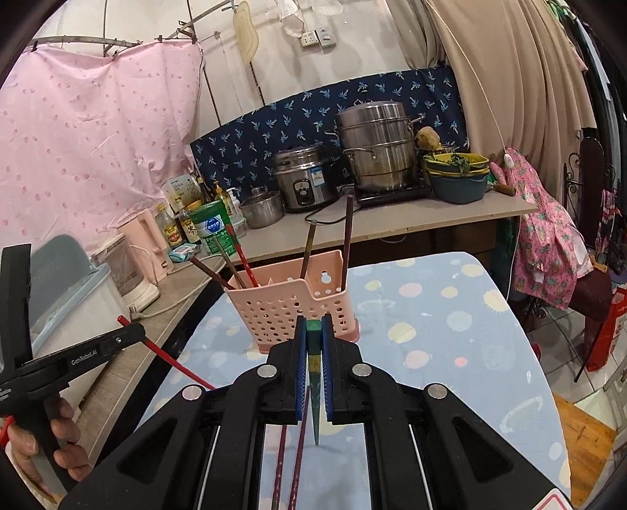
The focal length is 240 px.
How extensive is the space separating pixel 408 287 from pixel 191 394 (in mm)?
467

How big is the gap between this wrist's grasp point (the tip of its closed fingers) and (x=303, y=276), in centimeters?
21.3

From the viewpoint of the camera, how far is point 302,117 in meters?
1.019

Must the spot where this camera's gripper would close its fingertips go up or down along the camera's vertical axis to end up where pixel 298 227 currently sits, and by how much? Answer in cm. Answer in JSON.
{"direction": "up", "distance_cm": 16.3}

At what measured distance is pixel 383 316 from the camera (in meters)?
0.420

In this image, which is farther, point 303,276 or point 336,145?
point 336,145

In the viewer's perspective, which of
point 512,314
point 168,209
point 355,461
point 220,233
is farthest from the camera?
point 168,209

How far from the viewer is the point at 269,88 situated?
3.416 feet

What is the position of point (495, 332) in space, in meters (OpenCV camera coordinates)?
(0.287, 0.109, 0.298)

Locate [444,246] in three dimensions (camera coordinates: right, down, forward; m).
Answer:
(0.462, -0.062, 0.777)

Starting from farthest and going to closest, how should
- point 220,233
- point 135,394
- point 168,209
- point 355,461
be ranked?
1. point 168,209
2. point 220,233
3. point 135,394
4. point 355,461

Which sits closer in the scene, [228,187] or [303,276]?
[303,276]

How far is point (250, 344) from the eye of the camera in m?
0.452

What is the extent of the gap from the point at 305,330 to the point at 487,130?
1.215 metres

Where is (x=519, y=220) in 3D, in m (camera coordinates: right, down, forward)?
(0.750, -0.159, 0.644)

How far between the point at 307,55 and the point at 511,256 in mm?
1348

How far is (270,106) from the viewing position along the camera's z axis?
100.0 cm

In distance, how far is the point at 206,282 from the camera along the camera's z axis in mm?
597

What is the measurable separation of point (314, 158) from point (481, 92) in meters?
0.849

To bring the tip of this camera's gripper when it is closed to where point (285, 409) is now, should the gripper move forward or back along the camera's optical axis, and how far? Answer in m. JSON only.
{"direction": "back", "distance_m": 0.065}

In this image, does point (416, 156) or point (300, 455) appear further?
point (416, 156)

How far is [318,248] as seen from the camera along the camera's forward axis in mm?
702

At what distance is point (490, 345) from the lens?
0.283 meters

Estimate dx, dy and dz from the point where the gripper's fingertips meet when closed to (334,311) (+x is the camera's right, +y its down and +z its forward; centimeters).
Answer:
(2.8, 3.5, 23.1)

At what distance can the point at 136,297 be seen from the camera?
0.580 m

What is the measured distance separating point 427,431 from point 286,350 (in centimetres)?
6.2

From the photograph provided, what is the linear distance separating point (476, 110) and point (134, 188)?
4.982 ft
